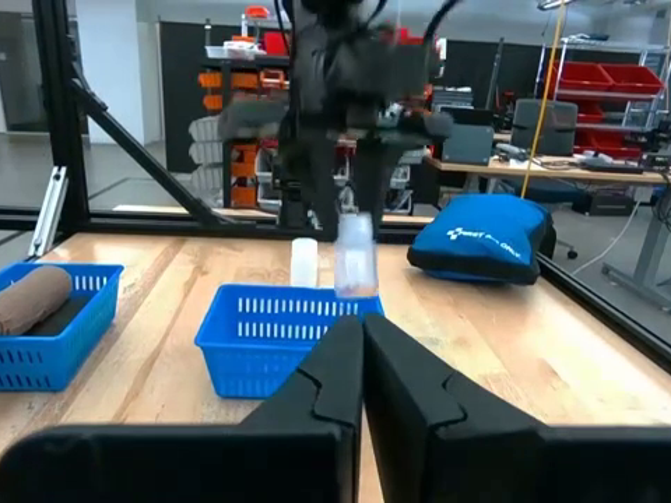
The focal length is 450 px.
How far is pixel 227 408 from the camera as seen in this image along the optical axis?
34.9 centimetres

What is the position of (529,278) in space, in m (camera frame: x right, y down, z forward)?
(0.241, 0.034, 0.580)

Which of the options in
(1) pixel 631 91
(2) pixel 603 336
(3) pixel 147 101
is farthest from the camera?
(3) pixel 147 101

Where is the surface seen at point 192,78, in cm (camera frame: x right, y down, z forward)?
(-109.3, -131.5, 341.6)

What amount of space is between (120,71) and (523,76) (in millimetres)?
3384

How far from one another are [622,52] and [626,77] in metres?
0.32

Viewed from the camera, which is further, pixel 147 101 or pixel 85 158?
pixel 147 101

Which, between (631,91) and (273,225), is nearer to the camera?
(273,225)

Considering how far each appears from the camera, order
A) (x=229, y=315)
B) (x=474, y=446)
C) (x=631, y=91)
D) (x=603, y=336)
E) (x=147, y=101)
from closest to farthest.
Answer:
1. (x=474, y=446)
2. (x=229, y=315)
3. (x=603, y=336)
4. (x=631, y=91)
5. (x=147, y=101)

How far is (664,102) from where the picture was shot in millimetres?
3656

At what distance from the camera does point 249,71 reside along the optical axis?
250.3 cm

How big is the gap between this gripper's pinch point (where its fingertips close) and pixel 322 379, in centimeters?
3.8

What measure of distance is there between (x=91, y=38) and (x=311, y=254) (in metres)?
4.31

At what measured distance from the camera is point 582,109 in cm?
369.7

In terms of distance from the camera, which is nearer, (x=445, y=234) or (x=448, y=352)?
(x=448, y=352)

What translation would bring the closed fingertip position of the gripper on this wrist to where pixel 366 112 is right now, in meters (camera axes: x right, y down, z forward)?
(0.017, -0.116, 0.210)

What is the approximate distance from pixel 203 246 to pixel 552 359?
0.49m

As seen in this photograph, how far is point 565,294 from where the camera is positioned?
0.62m

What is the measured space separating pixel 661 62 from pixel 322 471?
16.065 ft

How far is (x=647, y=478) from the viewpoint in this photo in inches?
1.47

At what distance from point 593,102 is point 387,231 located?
12.054ft

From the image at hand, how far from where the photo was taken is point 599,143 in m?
3.48

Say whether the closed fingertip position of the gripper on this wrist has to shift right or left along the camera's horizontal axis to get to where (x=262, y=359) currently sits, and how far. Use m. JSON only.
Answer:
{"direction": "left", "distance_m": 0.060}

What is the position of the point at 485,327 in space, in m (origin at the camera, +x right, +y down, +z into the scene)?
(0.165, 0.084, 0.511)

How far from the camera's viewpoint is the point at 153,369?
388 mm

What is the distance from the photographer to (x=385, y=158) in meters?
0.34

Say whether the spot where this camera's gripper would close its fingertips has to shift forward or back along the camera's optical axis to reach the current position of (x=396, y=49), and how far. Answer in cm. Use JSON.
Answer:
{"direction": "forward", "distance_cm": 17.4}
